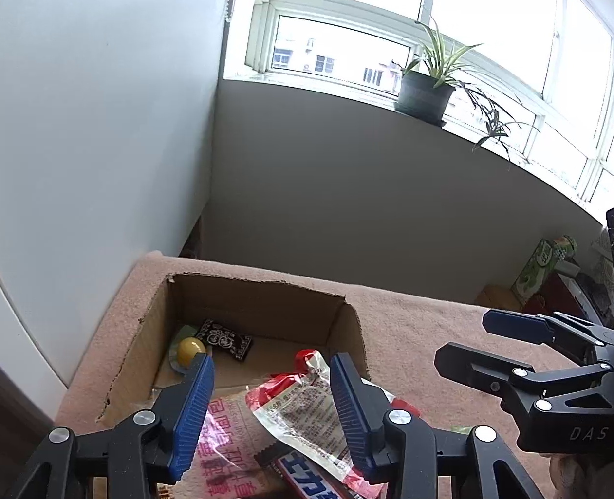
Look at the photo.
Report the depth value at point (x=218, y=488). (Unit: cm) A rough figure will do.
About 13 cm.

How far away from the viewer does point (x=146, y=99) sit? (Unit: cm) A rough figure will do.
About 29 cm.

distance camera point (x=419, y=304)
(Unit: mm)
About 374 mm.

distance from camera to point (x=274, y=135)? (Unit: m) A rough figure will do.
About 0.67 m.

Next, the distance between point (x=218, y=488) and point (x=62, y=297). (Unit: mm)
About 193 mm.

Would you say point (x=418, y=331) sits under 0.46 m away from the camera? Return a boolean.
True

